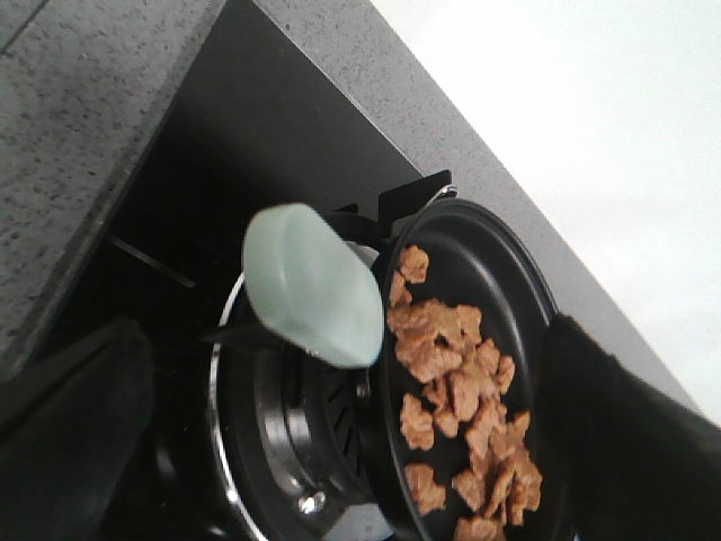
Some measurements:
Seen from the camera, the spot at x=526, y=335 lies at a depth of 31 centimetres.
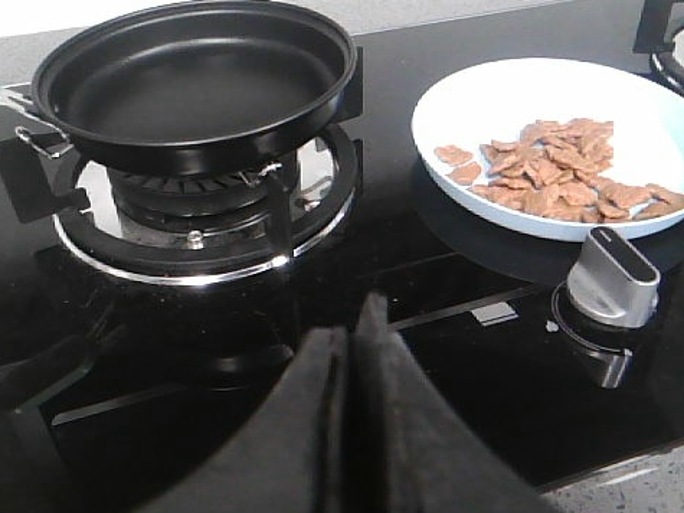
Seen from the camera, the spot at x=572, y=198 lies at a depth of 39 centimetres.
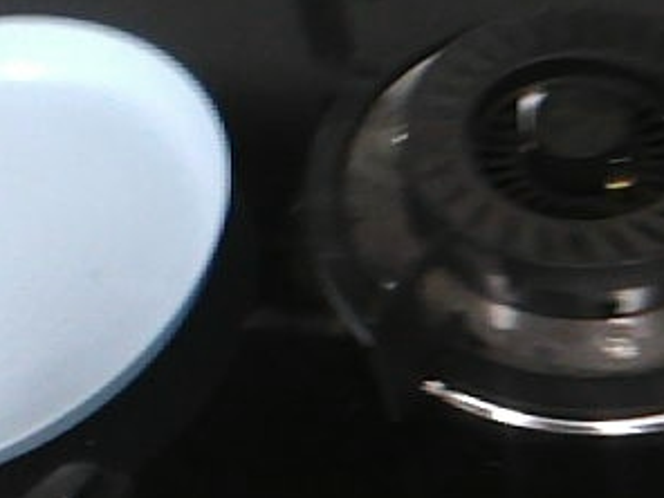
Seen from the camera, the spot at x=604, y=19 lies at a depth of 36 centimetres.
